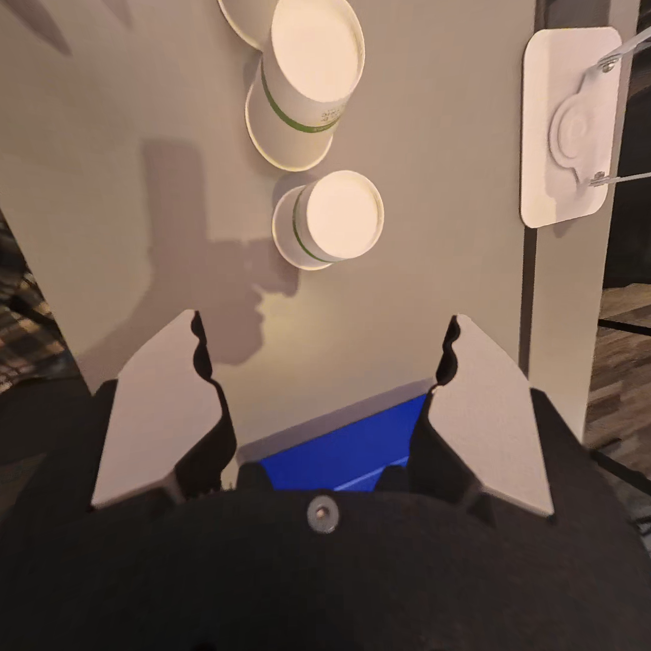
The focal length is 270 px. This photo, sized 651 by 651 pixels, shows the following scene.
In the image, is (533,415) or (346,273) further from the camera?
(346,273)

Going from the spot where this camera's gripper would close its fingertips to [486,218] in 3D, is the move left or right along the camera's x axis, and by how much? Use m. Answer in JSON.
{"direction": "right", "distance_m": 0.220}

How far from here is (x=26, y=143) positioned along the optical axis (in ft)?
0.740

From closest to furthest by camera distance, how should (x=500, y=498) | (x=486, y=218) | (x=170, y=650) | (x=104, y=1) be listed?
1. (x=170, y=650)
2. (x=500, y=498)
3. (x=104, y=1)
4. (x=486, y=218)

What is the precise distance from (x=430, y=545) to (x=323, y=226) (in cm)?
19.4

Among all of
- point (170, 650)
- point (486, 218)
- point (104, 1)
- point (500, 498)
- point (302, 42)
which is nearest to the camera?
point (170, 650)

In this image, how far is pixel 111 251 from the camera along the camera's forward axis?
26.0 cm

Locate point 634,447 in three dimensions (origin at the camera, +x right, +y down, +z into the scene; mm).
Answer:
(2398, 949, 2122)

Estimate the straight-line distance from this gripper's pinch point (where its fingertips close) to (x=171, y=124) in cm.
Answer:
24.9

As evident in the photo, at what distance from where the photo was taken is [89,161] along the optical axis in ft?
0.786

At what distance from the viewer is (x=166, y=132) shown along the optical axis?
0.822ft

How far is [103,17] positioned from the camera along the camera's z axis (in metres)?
0.221

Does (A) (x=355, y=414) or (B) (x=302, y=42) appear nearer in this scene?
(B) (x=302, y=42)

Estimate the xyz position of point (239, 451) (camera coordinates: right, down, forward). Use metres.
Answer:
(-0.110, 0.161, 0.349)

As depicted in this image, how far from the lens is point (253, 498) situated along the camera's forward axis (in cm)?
5.1

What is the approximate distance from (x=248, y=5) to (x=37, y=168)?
8.70 inches

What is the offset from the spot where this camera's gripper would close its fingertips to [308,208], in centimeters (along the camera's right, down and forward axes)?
(-1.3, -7.5, 5.4)

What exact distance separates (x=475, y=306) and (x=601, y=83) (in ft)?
1.086

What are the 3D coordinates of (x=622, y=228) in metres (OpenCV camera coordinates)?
(0.930, -0.303, 0.855)

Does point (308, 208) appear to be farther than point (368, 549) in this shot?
Yes

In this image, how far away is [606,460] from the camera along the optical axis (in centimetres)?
185.4

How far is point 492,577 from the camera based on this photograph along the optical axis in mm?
42

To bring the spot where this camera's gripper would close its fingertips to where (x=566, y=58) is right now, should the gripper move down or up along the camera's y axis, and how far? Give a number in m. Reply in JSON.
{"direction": "up", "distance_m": 0.327}

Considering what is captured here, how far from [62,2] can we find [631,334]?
8.850ft

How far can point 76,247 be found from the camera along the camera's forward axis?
25.1 cm

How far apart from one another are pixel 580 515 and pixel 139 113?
36.3 cm

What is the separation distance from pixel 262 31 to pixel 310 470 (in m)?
0.433
